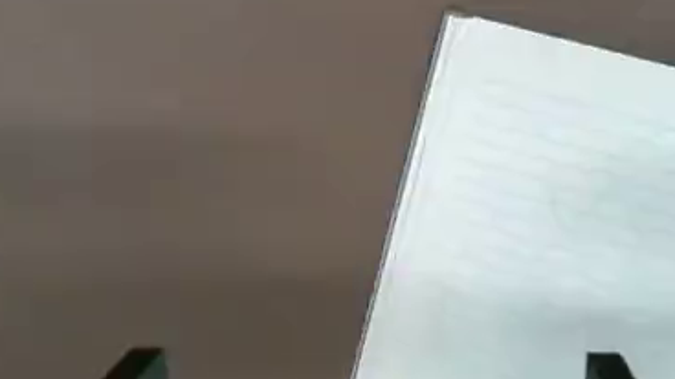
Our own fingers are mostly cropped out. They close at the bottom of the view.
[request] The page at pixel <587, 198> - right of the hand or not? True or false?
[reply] true
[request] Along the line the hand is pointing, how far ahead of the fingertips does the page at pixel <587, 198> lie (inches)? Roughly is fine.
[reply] 5 in ahead.
